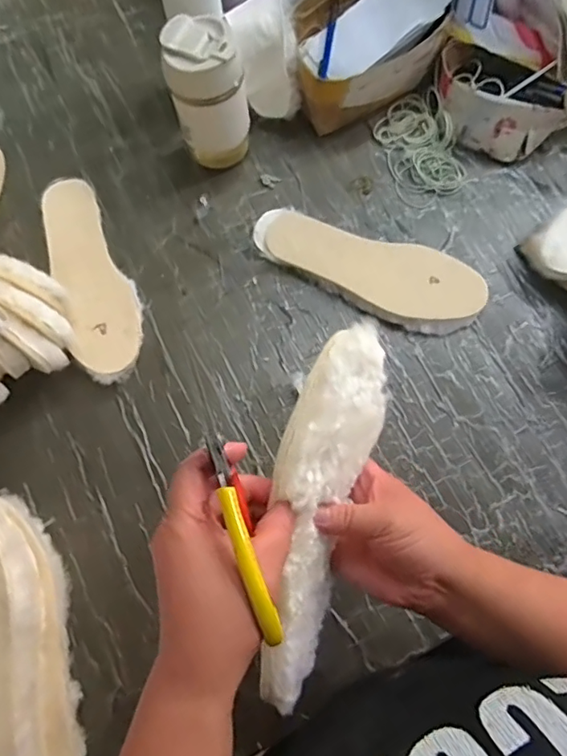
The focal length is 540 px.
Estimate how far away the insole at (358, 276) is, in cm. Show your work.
Edges: (255, 223), (479, 313)
Real size ≈ 27.6 cm
Apparent size = √((479 - 255)² + (313 - 223)²) = 241 px
Depth = focal length × real size / apparent size = 540 × 27.6 / 241 = 61.8 cm
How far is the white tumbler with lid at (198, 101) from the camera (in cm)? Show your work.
Edges: (188, 14), (227, 168)
Real size ≈ 18.2 cm
Apparent size = √((227 - 188)² + (168 - 14)²) = 159 px
Depth = focal length × real size / apparent size = 540 × 18.2 / 159 = 61.8 cm
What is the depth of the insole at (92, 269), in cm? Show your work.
Edges: (68, 178), (118, 381)
Real size ≈ 24.3 cm
Apparent size = √((118 - 68)² + (381 - 178)²) = 209 px
Depth = focal length × real size / apparent size = 540 × 24.3 / 209 = 62.8 cm
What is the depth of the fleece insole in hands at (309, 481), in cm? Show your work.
Edges: (368, 321), (260, 696)
Real size ≈ 26.0 cm
Apparent size = √((368 - 260)² + (696 - 321)²) = 390 px
Depth = focal length × real size / apparent size = 540 × 26.0 / 390 = 36.0 cm
